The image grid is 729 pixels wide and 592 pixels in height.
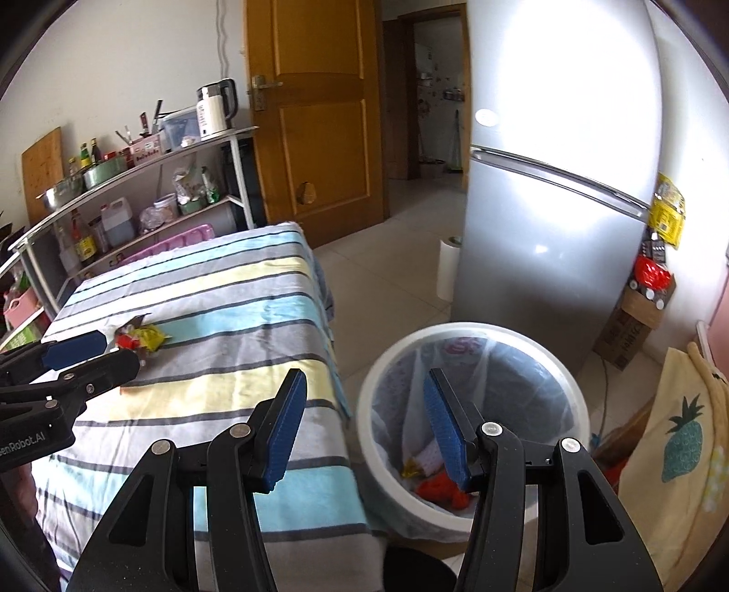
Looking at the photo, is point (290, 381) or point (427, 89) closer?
point (290, 381)

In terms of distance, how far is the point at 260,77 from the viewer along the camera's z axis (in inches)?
33.95

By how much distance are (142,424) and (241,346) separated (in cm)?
13.3

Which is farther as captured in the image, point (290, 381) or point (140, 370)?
point (140, 370)

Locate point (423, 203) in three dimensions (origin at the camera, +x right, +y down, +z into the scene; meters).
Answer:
(0.486, -0.837, 2.130)

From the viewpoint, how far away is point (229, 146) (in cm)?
117.4

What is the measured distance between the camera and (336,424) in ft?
0.66

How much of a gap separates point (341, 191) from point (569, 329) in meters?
1.31

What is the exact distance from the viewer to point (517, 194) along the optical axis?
55.3cm

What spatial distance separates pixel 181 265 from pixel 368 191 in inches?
54.15

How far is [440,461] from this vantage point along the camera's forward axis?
0.33m

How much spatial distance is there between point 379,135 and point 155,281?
149.1 cm

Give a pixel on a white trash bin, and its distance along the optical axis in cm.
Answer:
(516, 387), 31.8 cm

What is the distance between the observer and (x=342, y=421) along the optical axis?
0.22 m

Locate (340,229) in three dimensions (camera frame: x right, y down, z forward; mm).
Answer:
(-130, -450, 1589)

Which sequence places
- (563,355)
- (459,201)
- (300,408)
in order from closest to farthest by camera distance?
(300,408), (563,355), (459,201)

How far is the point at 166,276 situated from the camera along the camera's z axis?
1.303ft

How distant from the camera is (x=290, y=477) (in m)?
0.16
